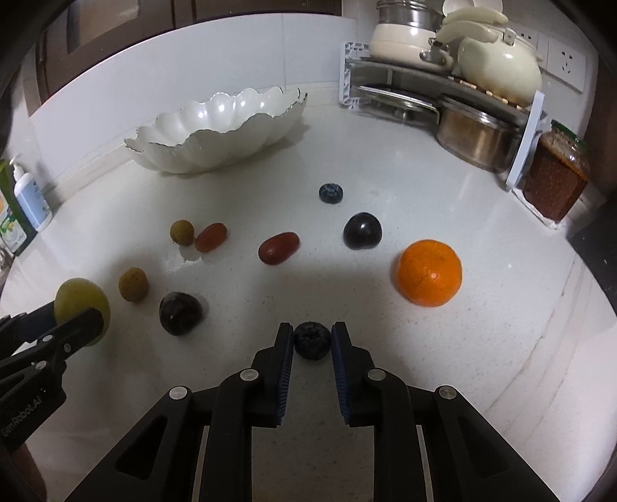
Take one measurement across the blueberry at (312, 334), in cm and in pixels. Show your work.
True size ~ 2.0 cm
Opposite edges: (312, 321), (312, 360)
Size in the image = 360 - 321 = 39 px
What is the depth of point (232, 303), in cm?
15.4
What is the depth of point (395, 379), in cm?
6.8
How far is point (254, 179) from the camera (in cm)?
25.4
